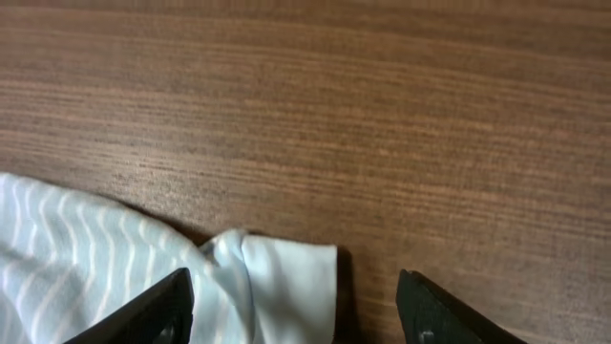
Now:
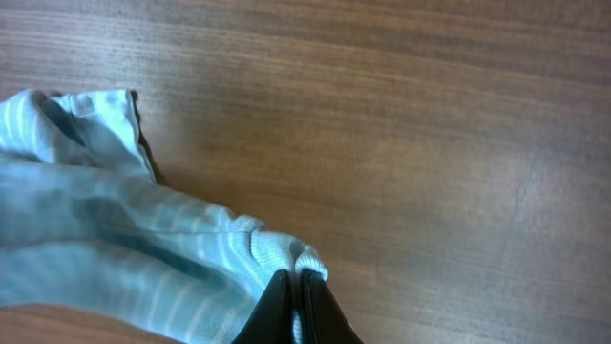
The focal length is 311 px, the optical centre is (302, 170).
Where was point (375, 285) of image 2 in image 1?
out of view
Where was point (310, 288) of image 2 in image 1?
on the gripper
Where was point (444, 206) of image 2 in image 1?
out of view
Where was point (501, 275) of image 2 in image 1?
out of view
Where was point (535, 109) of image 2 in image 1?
out of view
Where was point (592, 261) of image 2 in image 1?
out of view
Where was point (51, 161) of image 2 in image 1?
out of view
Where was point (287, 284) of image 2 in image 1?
on the gripper
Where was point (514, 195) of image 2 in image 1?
out of view
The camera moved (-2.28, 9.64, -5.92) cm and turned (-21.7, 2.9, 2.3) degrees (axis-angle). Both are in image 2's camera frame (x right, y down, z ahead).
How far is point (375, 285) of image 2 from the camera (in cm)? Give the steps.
In image 1: out of view, so can't triangulate
Depth: about 21.0 cm
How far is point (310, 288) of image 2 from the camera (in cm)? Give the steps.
In image 1: it moves with the camera, so can't triangulate
Depth: about 7.8 cm
